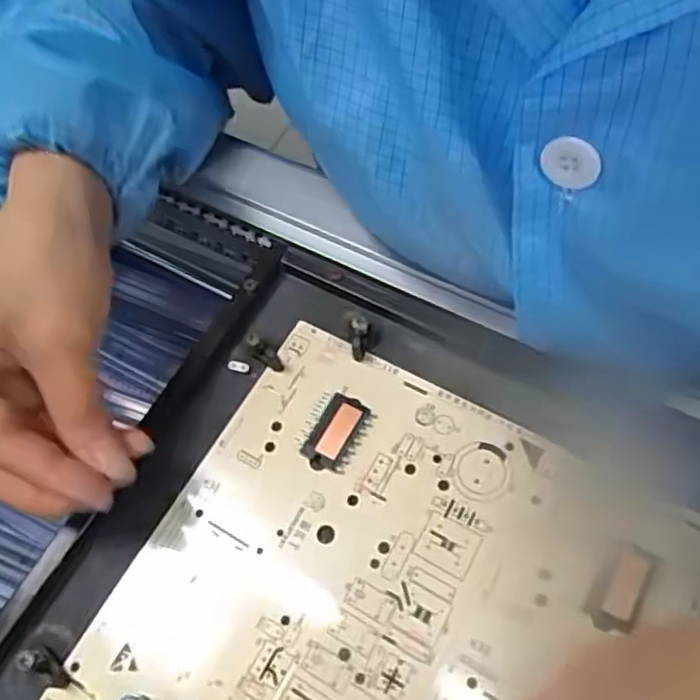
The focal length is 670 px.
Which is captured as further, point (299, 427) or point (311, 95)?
point (299, 427)

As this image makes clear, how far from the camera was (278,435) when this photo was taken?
0.309 m

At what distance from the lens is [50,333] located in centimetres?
25.0

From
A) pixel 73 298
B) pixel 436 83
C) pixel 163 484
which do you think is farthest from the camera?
pixel 163 484

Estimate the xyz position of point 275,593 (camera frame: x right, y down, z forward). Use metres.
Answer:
(-0.031, 0.101, 0.278)

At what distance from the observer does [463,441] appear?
299 millimetres

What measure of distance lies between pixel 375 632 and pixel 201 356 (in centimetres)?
14.8

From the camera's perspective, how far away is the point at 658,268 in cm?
22.6

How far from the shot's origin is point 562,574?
0.884ft

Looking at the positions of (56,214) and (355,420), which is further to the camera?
(355,420)

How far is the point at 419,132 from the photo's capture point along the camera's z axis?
0.248m

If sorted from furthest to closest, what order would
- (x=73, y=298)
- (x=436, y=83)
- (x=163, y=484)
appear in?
(x=163, y=484), (x=73, y=298), (x=436, y=83)

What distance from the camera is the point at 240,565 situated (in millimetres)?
283

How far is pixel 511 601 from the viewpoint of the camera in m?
0.267

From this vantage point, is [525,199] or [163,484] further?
[163,484]

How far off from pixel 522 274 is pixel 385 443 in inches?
3.87

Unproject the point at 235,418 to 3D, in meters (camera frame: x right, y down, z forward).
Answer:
(-0.054, 0.032, 0.314)

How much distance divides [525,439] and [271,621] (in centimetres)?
13.2

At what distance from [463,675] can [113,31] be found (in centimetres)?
32.7

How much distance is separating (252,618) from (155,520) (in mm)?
62

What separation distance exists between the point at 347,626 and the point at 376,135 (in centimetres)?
19.5

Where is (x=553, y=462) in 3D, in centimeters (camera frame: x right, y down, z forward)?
(8.8, 4.9, 28.9)

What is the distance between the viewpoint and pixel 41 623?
0.280m
